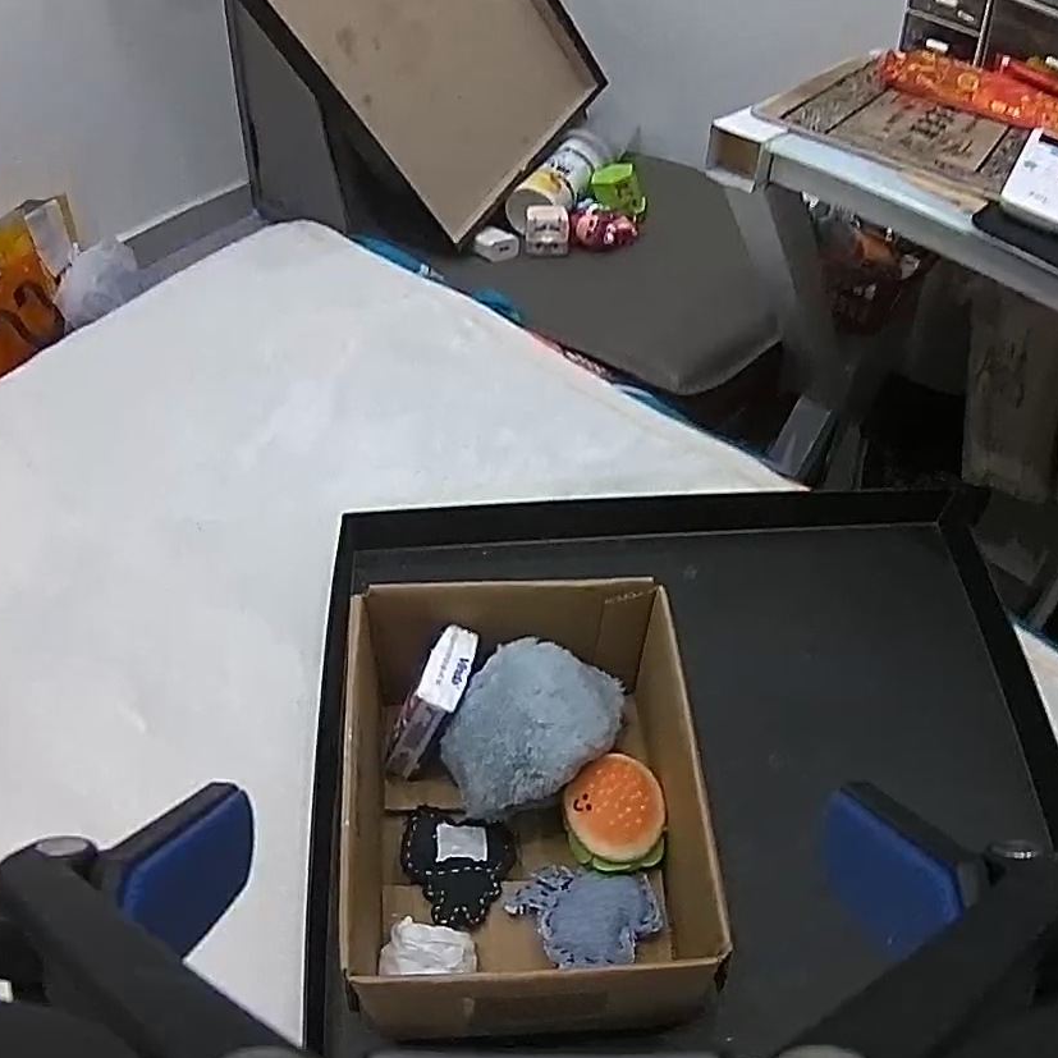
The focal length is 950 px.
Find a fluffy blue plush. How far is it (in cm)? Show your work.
Position in the image: (536, 715)
Opposite edges: (481, 817), (574, 657)
Size in the image = √((574 - 481)² + (817 - 657)²) = 185 px
Actual size ≈ 8.8 cm
Depth = focal length × actual size / size in the image = 950 × 8.8 / 185 = 45.2 cm
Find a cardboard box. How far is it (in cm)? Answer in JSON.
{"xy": [614, 622], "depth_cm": 47.3}
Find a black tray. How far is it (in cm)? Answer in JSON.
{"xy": [848, 645], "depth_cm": 55.1}
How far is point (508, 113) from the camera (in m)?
0.943
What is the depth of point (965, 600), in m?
0.572
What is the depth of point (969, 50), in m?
0.661
